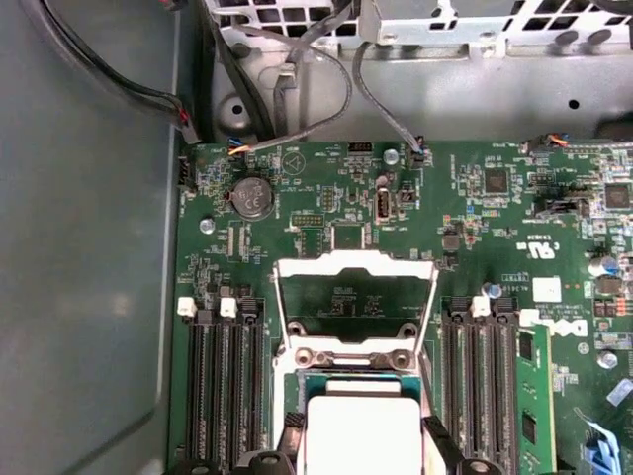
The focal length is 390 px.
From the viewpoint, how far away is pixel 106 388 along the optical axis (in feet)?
0.482

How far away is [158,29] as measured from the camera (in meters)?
0.189

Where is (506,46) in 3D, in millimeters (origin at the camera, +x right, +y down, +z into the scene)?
(106, -109, 215)

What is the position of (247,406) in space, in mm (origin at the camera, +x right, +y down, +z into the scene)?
(-34, 80, 190)

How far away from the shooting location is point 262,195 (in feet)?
0.641

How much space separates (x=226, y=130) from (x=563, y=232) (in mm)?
185

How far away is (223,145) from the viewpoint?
20.7cm

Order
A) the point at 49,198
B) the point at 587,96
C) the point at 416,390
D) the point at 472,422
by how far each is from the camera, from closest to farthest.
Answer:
the point at 49,198, the point at 416,390, the point at 472,422, the point at 587,96

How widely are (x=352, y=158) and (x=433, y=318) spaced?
8.9 centimetres

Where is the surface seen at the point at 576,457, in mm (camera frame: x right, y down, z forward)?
(121, 100, 180)

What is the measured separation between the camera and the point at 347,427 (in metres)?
0.145

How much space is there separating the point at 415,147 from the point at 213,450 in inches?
6.75

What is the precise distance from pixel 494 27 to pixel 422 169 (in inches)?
3.17

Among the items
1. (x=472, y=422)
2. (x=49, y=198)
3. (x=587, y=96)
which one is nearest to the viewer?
(x=49, y=198)

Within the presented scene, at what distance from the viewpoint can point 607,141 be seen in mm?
193

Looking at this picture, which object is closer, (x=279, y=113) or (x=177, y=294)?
(x=177, y=294)

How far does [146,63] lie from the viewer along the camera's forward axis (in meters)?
0.178

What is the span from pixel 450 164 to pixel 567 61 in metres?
0.094

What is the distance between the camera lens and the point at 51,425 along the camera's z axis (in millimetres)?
119

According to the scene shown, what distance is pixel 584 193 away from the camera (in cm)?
18.9

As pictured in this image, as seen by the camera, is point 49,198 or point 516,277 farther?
point 516,277

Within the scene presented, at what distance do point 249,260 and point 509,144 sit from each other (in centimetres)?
14.4

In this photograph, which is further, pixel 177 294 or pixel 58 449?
pixel 177 294
